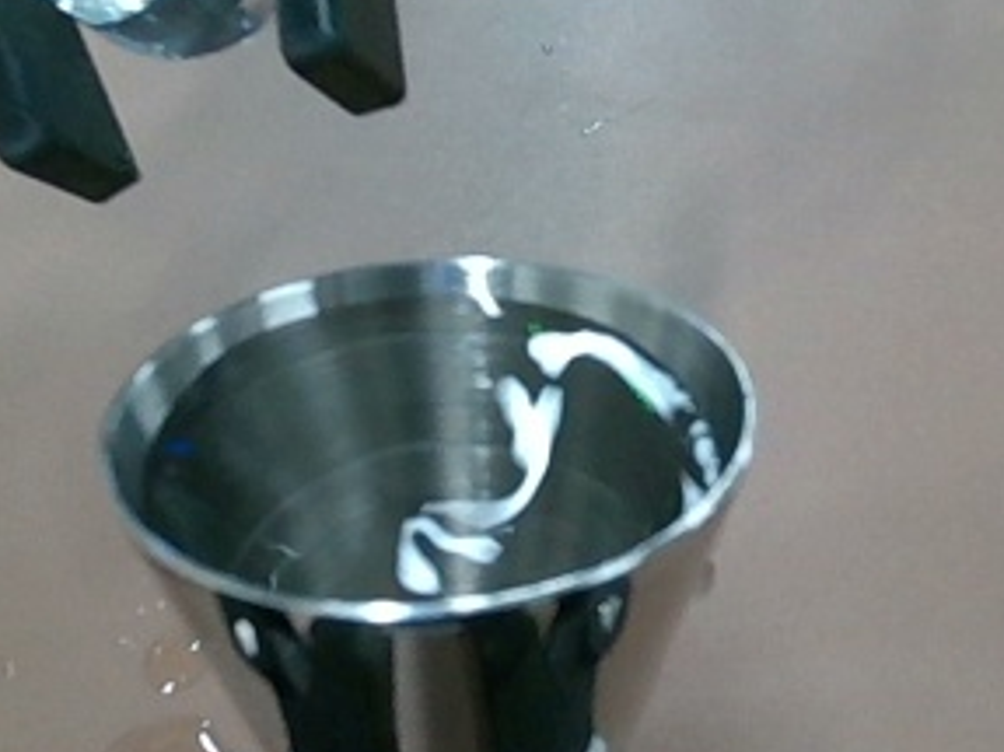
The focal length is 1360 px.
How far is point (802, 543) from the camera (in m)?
0.293
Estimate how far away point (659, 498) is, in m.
0.112
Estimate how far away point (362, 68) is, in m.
0.174
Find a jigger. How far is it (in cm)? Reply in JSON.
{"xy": [428, 491], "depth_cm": 12.0}
